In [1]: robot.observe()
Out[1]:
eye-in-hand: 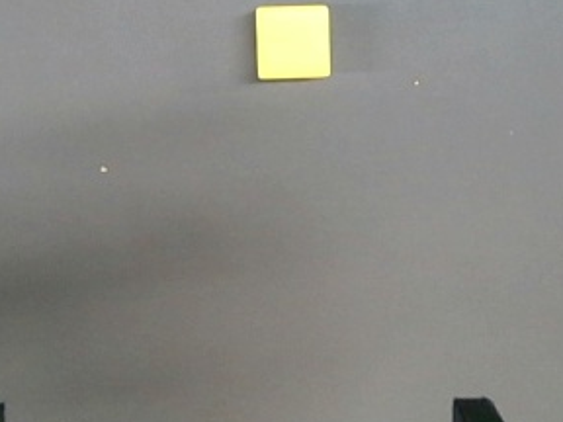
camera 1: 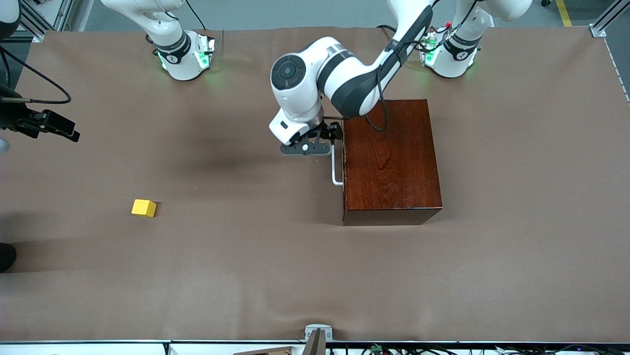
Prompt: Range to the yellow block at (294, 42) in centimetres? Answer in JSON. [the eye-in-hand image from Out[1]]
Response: {"estimate_cm": 50.9}

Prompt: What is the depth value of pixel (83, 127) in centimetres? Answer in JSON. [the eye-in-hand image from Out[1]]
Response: {"estimate_cm": 57.0}

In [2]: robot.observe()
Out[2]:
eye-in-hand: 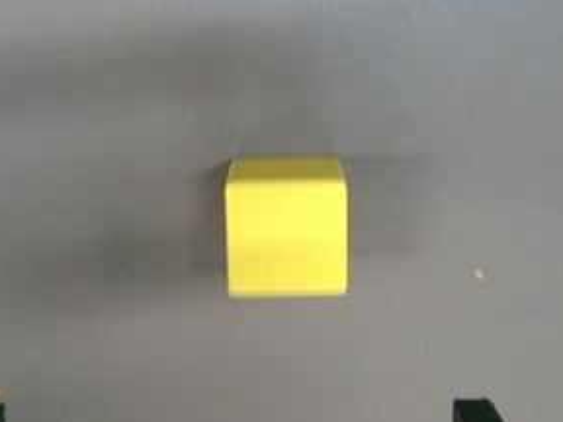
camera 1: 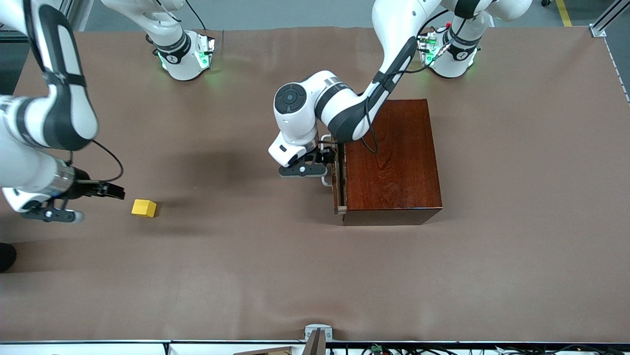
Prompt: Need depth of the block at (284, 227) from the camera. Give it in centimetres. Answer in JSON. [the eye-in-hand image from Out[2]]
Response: {"estimate_cm": 31.2}

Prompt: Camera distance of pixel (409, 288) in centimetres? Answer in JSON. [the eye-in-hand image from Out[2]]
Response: {"estimate_cm": 37.0}

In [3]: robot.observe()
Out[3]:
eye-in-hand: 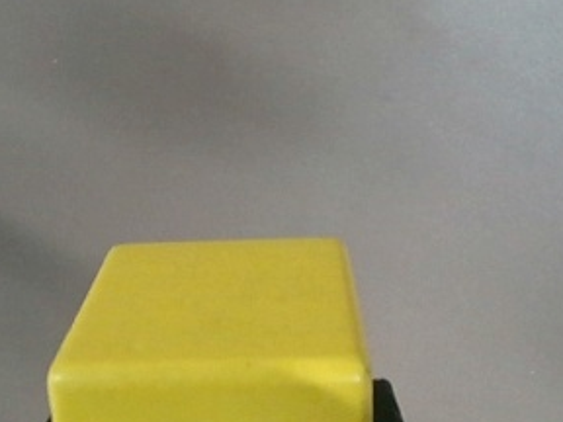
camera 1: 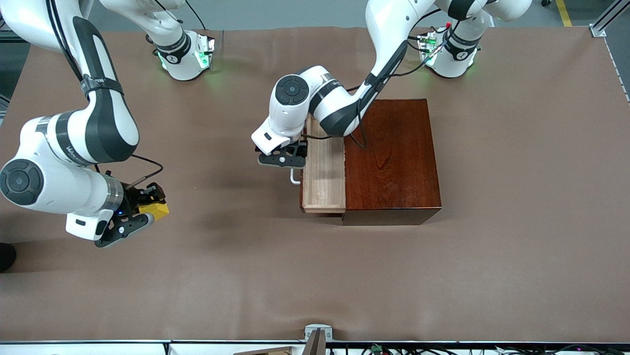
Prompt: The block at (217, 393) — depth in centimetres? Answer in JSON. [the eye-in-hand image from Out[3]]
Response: {"estimate_cm": 12.1}

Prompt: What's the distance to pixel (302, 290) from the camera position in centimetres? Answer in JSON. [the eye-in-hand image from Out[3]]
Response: {"estimate_cm": 14.2}

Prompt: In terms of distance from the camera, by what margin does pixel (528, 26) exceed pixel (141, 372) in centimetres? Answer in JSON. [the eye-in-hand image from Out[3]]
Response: {"estimate_cm": 23.2}

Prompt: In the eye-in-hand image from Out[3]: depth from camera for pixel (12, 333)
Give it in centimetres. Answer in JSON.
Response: {"estimate_cm": 44.6}

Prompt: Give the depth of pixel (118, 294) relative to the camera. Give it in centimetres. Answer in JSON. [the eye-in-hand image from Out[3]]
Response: {"estimate_cm": 14.4}

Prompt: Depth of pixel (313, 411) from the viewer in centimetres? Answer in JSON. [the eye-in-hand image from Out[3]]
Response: {"estimate_cm": 12.1}

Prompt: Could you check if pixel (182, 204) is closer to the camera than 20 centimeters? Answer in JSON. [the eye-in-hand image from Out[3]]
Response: {"estimate": false}

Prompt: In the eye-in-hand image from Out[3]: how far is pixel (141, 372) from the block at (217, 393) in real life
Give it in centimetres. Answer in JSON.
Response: {"estimate_cm": 1.2}

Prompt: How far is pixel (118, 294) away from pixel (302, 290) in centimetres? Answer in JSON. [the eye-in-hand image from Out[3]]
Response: {"estimate_cm": 3.5}

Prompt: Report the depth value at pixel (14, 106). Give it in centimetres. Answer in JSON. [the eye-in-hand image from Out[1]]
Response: {"estimate_cm": 56.6}

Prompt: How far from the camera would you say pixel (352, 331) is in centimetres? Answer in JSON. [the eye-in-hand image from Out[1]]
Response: {"estimate_cm": 61.3}

